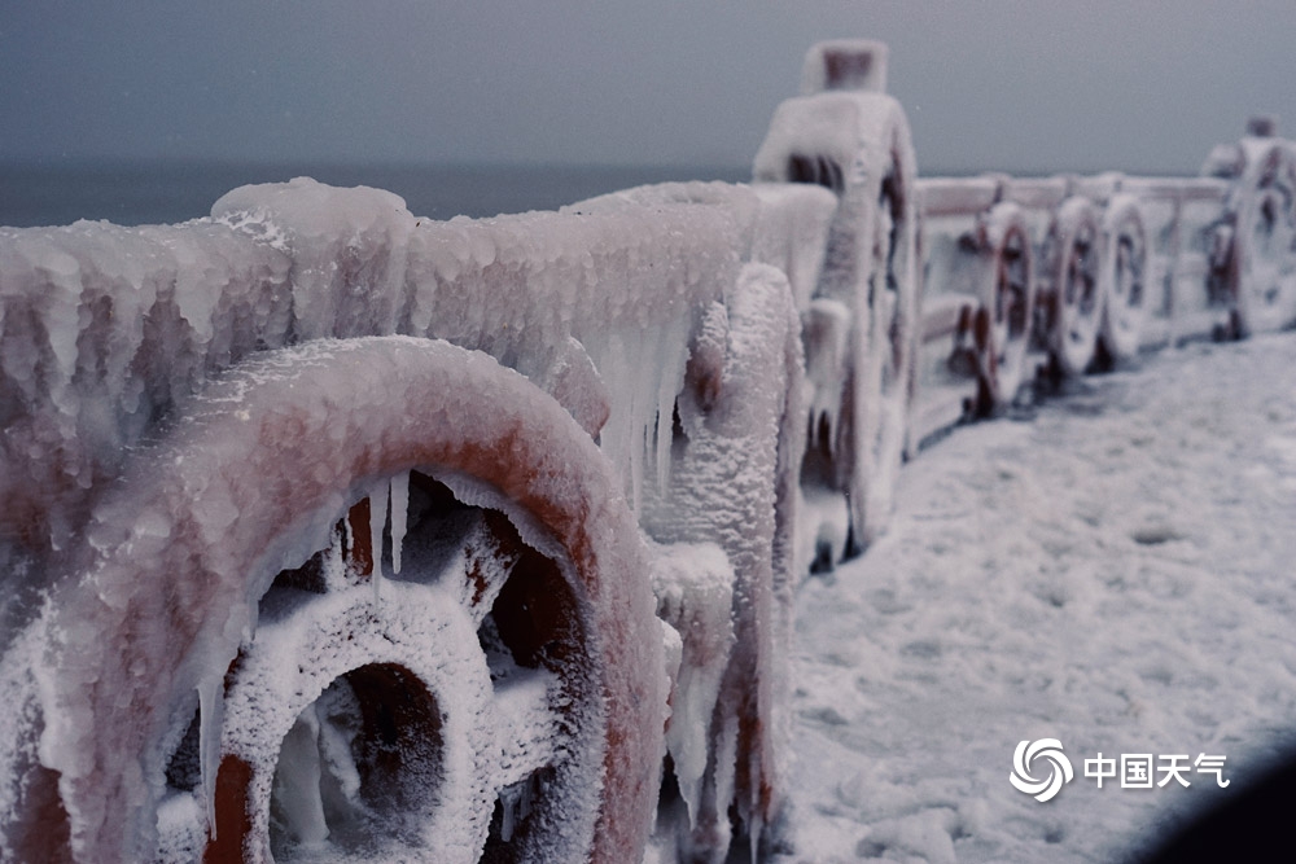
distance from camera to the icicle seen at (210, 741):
2.16 metres.
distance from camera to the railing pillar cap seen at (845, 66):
4.39 metres.
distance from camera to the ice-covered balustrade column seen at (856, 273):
4.12 metres.
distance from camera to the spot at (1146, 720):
3.57 metres.
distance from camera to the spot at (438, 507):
2.49 metres.
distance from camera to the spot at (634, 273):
2.77 metres.
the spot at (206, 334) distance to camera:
2.19 metres.
